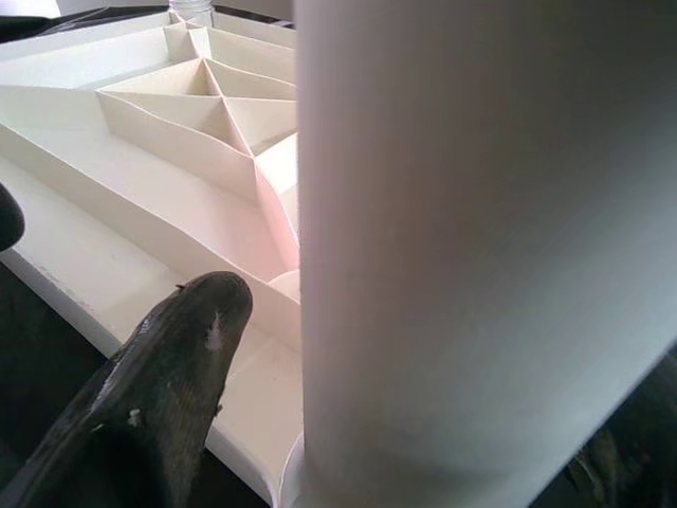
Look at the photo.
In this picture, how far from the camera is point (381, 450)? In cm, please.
Roughly 6.1 cm.

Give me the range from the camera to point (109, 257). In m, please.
Roughly 0.175 m.

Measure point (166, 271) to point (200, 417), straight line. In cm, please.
Roughly 10.7 cm.

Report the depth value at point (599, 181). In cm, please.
Roughly 5.4 cm.

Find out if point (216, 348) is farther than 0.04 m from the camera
Yes.

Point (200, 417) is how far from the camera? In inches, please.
Roughly 3.0 in.

